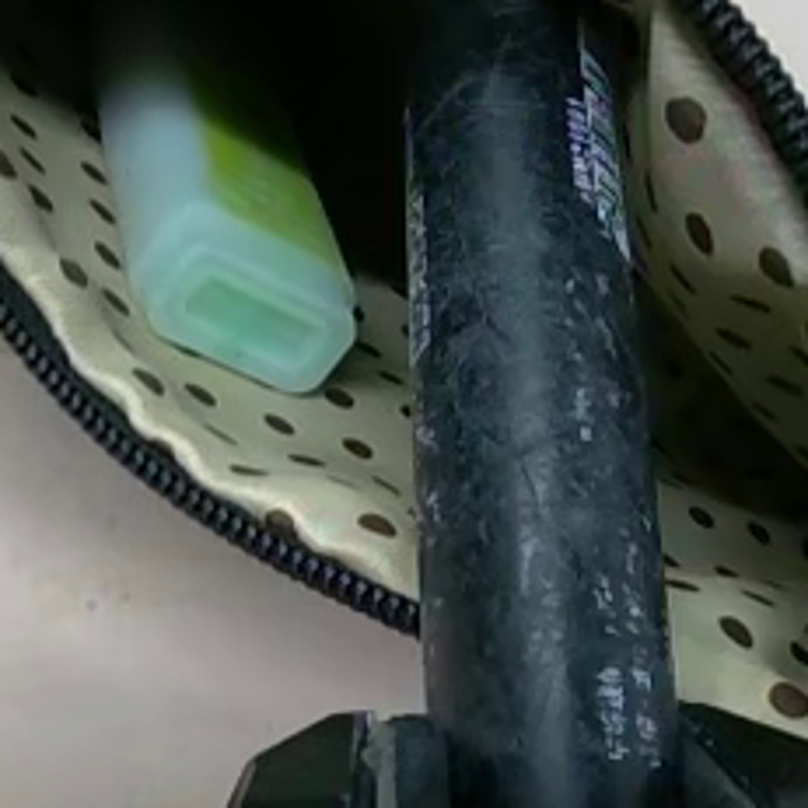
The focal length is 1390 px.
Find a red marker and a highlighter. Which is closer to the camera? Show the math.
Red marker: pixel (547, 718), depth ~ 9.1 cm
Highlighter: pixel (225, 229), depth ~ 13.3 cm
Compare the depths: 9.1 < 13.3
Closer to the camera: red marker
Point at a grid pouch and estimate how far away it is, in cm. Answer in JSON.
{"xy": [760, 260], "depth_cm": 10.9}
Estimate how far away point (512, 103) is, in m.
0.10
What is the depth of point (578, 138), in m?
0.10
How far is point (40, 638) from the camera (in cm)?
21.4
